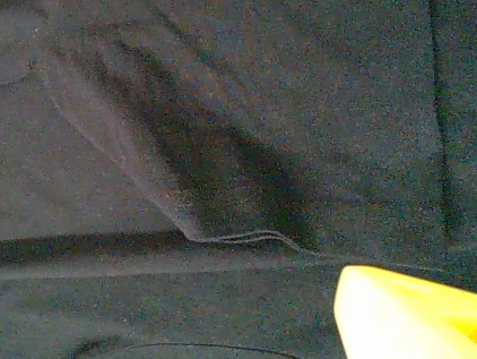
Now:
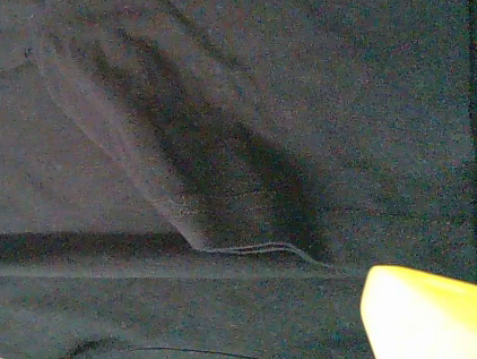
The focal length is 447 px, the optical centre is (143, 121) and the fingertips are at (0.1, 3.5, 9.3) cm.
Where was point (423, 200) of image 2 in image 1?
[398, 189]
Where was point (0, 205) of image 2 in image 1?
[5, 212]
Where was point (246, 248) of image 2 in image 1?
[237, 237]
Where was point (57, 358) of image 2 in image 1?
out of view
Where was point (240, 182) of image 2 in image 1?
[231, 177]
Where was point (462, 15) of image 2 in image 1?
[424, 16]
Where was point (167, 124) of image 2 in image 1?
[163, 126]
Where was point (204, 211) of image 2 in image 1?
[197, 203]
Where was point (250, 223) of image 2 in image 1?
[240, 214]
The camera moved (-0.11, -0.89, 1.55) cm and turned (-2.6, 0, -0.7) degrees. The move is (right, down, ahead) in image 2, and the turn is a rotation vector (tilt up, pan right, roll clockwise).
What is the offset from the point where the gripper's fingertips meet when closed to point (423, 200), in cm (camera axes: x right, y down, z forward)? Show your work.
Match in image 1: (398, 189)
Lens distortion: small
Corrected for the turn = (398, 189) rotated by (2.6, 0, 0.7) degrees = (396, 171)
Shift in y = 171 - 200 = -29 px
Pixels from centre = 171 - 121 = 50 px
Depth = (focal length * move down - pixels from centre * move ahead) / shift = (447 * (-0.89) - 50 * 1.55) / (-29) = (-397.83 - 77.5) / (-29) = -475.33 / (-29) = 16.4 cm
Right of the camera = (x - centre x) * depth / focal length = (423 - 143) * 16.4 / 447 = 10.3 cm
Down from the camera = (y - centre y) * depth / focal length = (200 - 121) * 16.4 / 447 = 2.9 cm
Offset = (right, down, depth) - fingertips = (10.3, 2.9, 16.4) - (0.1, 3.5, 9.3) = (10.2, -0.6, 7.1) cm
Would the fingertips close on that exact spot? no
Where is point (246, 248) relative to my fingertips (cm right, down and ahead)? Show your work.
Match in image 1: (237, 237)
Lens distortion: small
Corrected for the turn = (237, 237) rotated by (2.6, 0, 0.7) degrees = (235, 217)
Shift in y = 217 - 248 = -31 px
Pixels from centre = 217 - 121 = 96 px
Depth = (focal length * move down - pixels from centre * move ahead) / shift = (447 * (-0.89) - 96 * 1.55) / (-31) = (-397.83 - 148.8) / (-31) = -546.63 / (-31) = 17.6 cm
Right of the camera = (x - centre x) * depth / focal length = (246 - 143) * 17.6 / 447 = 4.1 cm
Down from the camera = (y - centre y) * depth / focal length = (248 - 121) * 17.6 / 447 = 5.0 cm
Offset = (right, down, depth) - fingertips = (4.1, 5.0, 17.6) - (0.1, 3.5, 9.3) = (4.0, 1.5, 8.3) cm
Would the fingertips close on that exact spot? no
